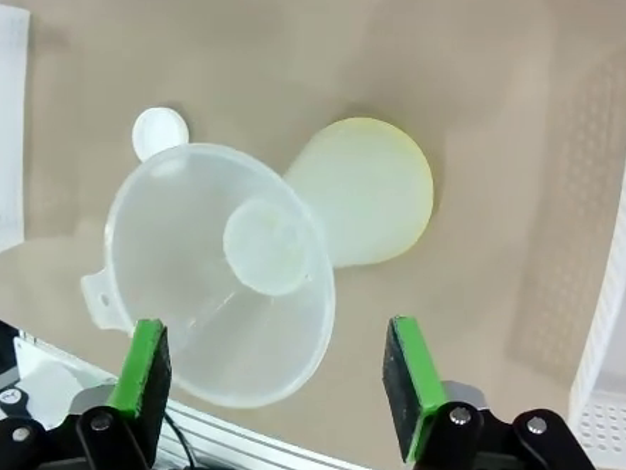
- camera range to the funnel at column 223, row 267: 23.6 centimeters
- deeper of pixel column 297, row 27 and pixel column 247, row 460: pixel column 247, row 460
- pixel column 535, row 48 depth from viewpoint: 31.1 centimeters
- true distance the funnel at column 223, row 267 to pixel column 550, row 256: 23.5 centimeters
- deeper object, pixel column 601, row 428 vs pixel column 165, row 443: pixel column 165, row 443
